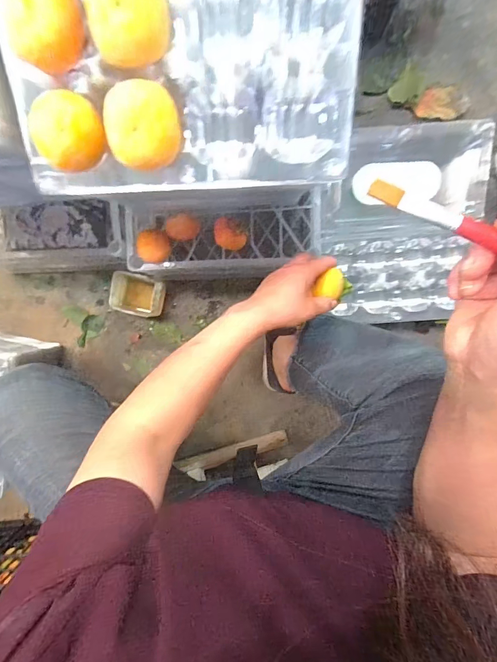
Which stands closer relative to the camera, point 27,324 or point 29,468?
point 29,468

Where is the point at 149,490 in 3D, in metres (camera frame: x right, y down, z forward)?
(-0.092, 0.150, 0.318)

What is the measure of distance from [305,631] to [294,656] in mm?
18

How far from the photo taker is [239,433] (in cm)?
79.9

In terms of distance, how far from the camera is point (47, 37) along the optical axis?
274mm

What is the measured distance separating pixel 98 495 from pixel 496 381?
303 mm

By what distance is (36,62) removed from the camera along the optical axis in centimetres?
27.7

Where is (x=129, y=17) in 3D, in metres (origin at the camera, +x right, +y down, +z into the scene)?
(-0.079, -0.201, 0.263)

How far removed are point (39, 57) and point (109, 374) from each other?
627 mm

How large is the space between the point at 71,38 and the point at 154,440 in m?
0.325

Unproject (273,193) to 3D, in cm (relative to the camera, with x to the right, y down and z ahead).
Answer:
(3.8, -21.7, 62.8)

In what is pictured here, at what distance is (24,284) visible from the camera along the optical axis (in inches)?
31.36

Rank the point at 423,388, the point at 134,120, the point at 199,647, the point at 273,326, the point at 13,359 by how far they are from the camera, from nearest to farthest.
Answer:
the point at 199,647
the point at 134,120
the point at 423,388
the point at 273,326
the point at 13,359

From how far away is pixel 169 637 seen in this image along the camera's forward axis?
0.174m

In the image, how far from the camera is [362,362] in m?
0.484

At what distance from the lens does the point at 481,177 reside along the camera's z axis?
0.625 meters

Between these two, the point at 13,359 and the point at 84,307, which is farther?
the point at 84,307

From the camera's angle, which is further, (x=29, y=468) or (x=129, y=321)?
(x=129, y=321)

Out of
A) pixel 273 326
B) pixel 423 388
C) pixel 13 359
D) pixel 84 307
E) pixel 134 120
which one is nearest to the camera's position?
pixel 134 120

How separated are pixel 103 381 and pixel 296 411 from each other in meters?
0.441

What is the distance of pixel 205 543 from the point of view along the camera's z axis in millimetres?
250

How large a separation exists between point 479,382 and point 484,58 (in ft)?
2.466

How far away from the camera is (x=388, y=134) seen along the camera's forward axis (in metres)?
0.597
